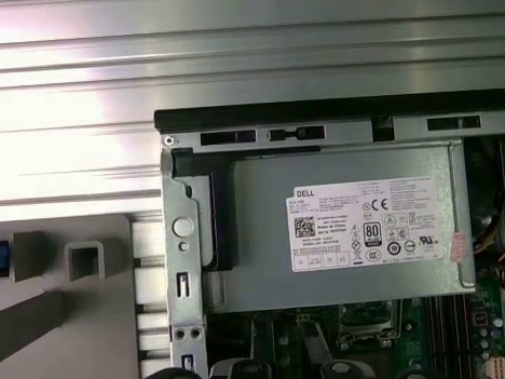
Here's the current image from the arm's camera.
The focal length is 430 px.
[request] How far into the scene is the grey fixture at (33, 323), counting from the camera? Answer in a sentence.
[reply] Seen from the camera, the grey fixture at (33, 323) lies at a depth of 0.317 m.
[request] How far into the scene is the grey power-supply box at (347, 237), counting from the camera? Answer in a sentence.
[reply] Seen from the camera, the grey power-supply box at (347, 237) lies at a depth of 0.216 m.
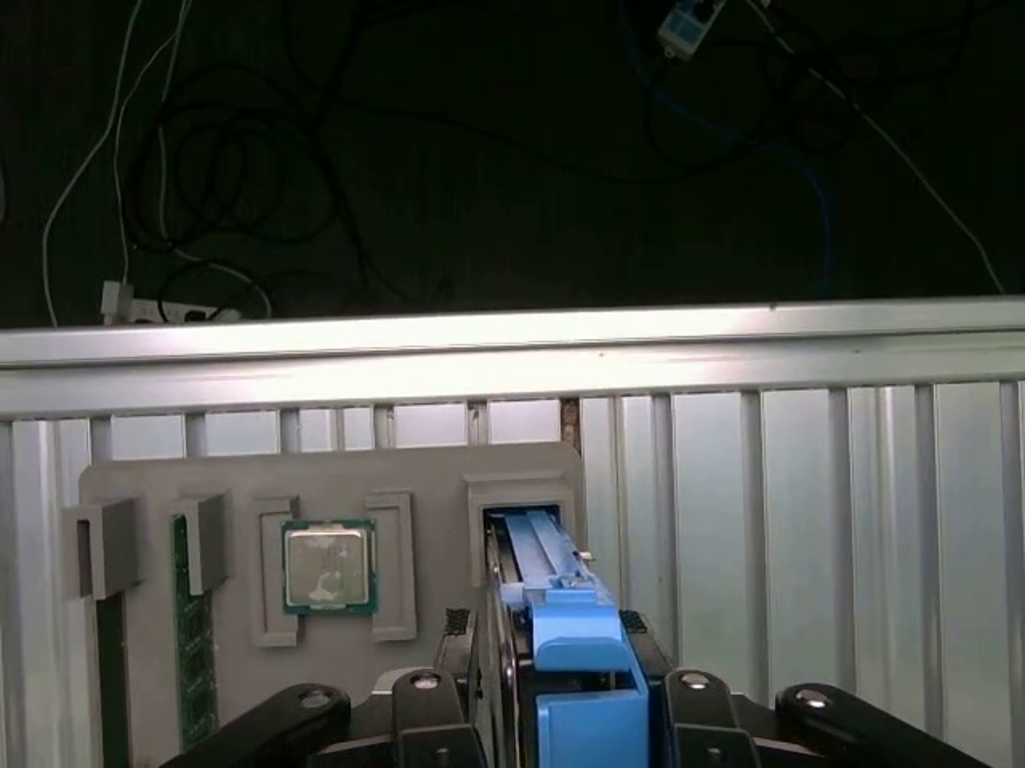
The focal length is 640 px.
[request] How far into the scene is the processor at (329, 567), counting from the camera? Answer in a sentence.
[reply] Seen from the camera, the processor at (329, 567) lies at a depth of 0.248 m.
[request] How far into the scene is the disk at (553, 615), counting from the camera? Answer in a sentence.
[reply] Seen from the camera, the disk at (553, 615) lies at a depth of 0.121 m.
